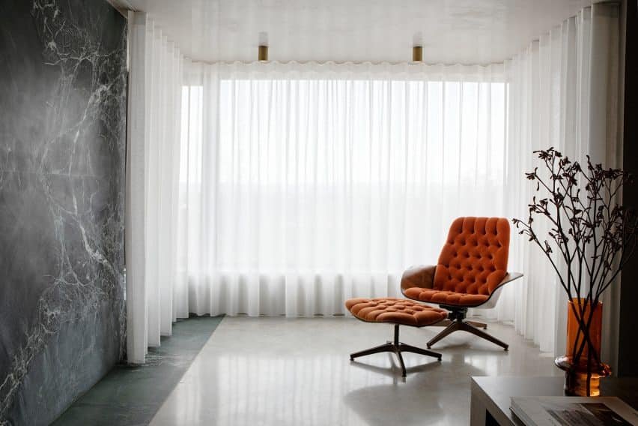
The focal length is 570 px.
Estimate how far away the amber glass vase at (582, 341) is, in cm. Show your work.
Edge pixels: (573, 298), (586, 395)
True span ≈ 36.7 cm
Span in the image = √((586 - 573)² + (395 - 298)²) = 98 px
Depth = focal length · true span / span in the image = 570 · 36.7 / 98 = 213.5 cm
